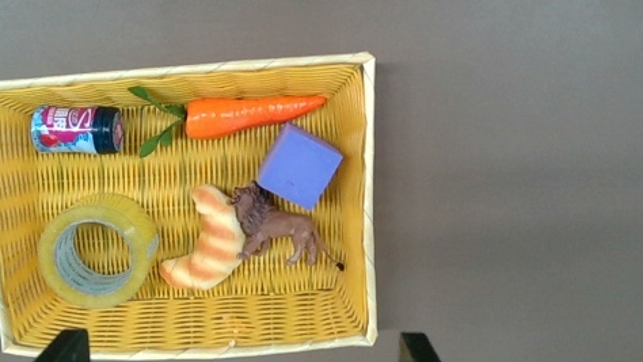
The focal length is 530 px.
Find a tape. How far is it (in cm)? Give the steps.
Position in the image: (88, 288)
Opposite edges: (57, 293), (141, 208)
Apparent size = √((141 - 57)² + (293 - 208)²) = 120 px
Real size ≈ 12.0 cm
Distance from the camera = focal length · real size / apparent size = 530 · 12.0 / 120 = 53.0 cm
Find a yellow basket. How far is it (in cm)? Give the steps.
Position in the image: (273, 307)
Opposite edges: (166, 68), (186, 357)
Apparent size = √((186 - 166)² + (357 - 68)²) = 290 px
Real size ≈ 29.1 cm
Distance from the camera = focal length · real size / apparent size = 530 · 29.1 / 290 = 53.2 cm
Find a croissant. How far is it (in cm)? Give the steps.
Position in the image: (213, 260)
Opposite edges: (190, 286), (228, 198)
Apparent size = √((228 - 190)² + (286 - 198)²) = 96 px
Real size ≈ 10.3 cm
Distance from the camera = focal length · real size / apparent size = 530 · 10.3 / 96 = 56.9 cm
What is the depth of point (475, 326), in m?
0.591
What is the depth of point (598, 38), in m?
0.541
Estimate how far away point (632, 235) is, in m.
0.573
